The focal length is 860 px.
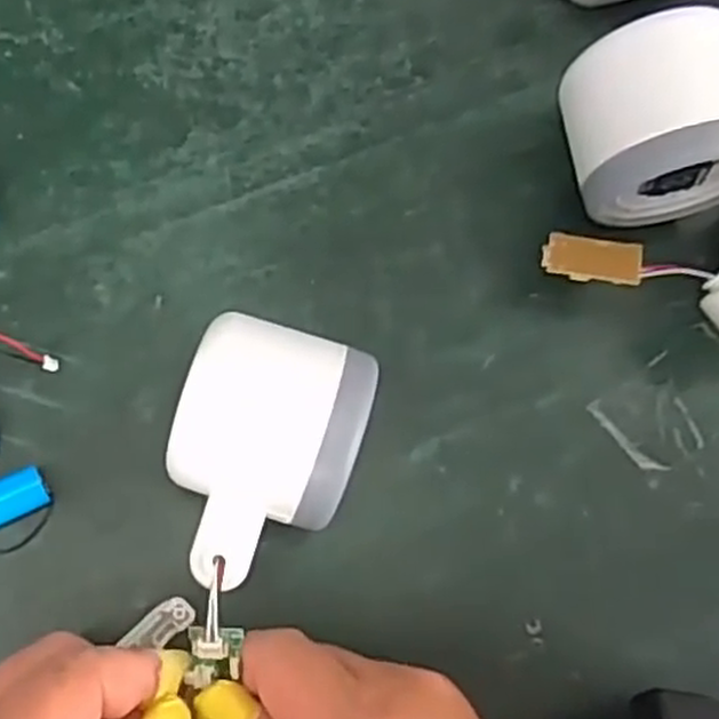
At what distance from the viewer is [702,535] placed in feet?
1.064

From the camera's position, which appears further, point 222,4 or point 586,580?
point 222,4

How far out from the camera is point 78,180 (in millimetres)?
315

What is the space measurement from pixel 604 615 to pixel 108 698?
0.175m

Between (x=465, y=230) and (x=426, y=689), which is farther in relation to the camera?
(x=465, y=230)

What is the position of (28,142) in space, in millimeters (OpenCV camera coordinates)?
(-127, -83, 315)

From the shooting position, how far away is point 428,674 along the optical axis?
0.243m

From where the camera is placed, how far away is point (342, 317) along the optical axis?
1.053 feet

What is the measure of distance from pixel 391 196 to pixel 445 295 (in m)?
0.044

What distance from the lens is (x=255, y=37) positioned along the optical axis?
0.343m

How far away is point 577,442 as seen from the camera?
1.067 feet

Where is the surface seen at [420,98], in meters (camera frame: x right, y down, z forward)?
(0.021, -0.101, 0.348)

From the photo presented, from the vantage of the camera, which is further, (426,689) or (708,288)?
(708,288)

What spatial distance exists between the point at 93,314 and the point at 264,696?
0.485 feet

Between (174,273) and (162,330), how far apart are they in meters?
0.023

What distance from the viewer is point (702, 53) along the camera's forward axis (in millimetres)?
323

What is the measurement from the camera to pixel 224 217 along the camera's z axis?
1.059 ft

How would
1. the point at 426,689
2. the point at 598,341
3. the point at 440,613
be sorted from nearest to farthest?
the point at 426,689
the point at 440,613
the point at 598,341

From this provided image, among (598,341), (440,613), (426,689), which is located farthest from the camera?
(598,341)

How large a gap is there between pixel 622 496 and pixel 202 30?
235 millimetres

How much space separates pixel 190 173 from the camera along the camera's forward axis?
32.4 cm

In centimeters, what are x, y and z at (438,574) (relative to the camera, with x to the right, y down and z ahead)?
(2.5, 7.4, 30.3)

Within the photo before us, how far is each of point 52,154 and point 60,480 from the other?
12.5 cm
